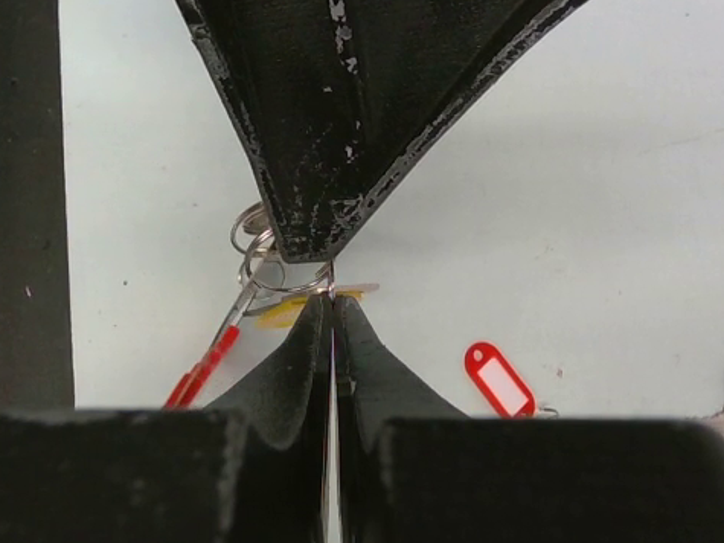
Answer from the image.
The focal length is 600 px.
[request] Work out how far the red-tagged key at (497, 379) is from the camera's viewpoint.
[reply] About 31.9 cm.
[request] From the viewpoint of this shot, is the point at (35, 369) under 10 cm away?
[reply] No
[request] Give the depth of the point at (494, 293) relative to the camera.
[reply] That's 33.3 cm.
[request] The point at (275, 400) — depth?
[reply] Its depth is about 8.3 cm.
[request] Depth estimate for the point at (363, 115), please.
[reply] Close to 10.7 cm.
